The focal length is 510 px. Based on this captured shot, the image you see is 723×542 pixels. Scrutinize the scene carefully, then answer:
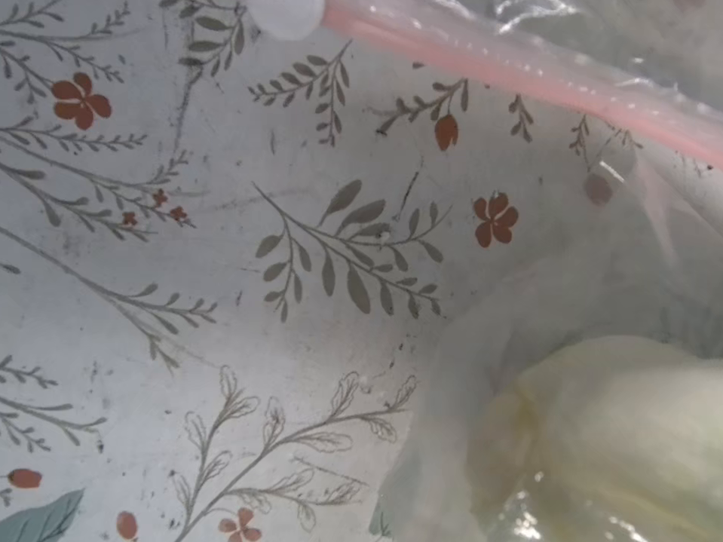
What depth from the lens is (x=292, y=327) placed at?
0.163 m

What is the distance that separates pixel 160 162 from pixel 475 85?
3.96 inches

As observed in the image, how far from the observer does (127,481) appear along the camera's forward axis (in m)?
0.159

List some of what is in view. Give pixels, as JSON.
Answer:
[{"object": "chinese cabbages", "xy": [711, 488]}, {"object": "pink zipper", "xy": [594, 95]}]

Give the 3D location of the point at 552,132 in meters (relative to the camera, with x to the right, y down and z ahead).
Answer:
(0.066, -0.044, 0.170)

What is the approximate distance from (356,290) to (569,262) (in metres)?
0.074

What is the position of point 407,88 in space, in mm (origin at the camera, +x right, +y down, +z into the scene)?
(16, -54, 167)

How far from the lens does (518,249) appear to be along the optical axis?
169 millimetres

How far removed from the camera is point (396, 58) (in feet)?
0.546

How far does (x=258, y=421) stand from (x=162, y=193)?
0.233 feet

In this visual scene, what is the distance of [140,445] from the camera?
0.159m

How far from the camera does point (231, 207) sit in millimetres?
162

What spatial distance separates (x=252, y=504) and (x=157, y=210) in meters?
0.090

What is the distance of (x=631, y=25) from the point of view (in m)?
0.172

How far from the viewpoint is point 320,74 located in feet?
0.539
